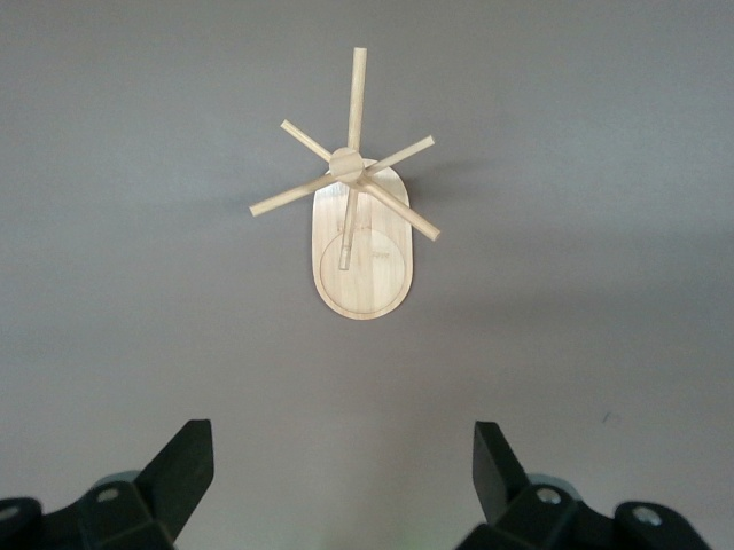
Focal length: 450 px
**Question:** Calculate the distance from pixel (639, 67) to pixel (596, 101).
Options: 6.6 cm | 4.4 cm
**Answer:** 6.6 cm

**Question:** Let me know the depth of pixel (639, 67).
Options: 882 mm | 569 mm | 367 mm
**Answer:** 569 mm

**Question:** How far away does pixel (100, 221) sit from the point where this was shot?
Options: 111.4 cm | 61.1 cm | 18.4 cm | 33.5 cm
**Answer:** 61.1 cm

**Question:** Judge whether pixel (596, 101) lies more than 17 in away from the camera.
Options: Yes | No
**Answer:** Yes

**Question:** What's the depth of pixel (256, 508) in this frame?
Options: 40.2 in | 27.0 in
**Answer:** 27.0 in

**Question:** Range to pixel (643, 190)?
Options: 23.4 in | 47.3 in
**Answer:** 23.4 in

